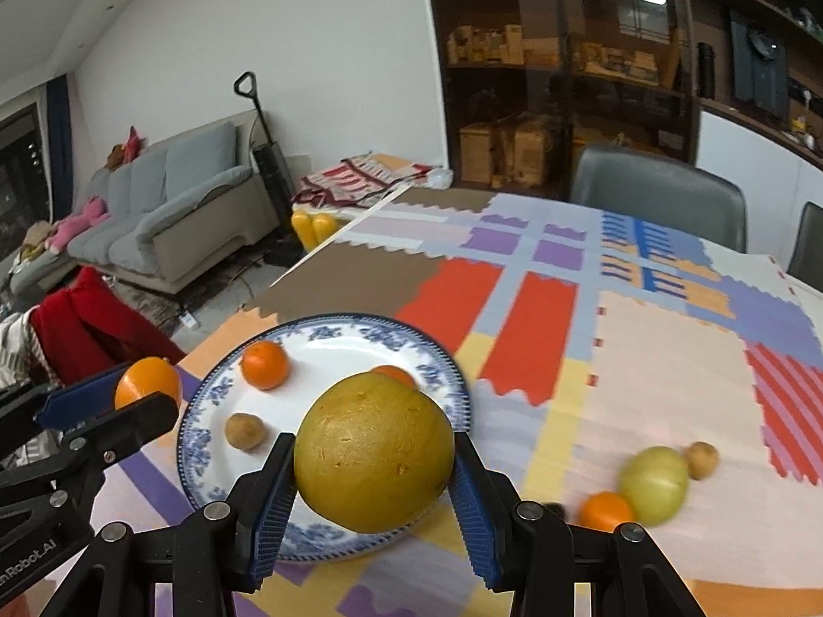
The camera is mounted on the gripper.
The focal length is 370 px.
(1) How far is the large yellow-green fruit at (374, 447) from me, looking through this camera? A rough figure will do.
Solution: 9 centimetres
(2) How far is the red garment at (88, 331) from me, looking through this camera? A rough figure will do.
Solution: 41 centimetres
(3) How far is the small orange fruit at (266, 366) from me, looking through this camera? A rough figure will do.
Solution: 27 centimetres
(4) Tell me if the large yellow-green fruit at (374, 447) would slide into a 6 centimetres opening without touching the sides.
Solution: yes
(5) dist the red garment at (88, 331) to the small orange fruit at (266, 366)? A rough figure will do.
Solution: 35 centimetres
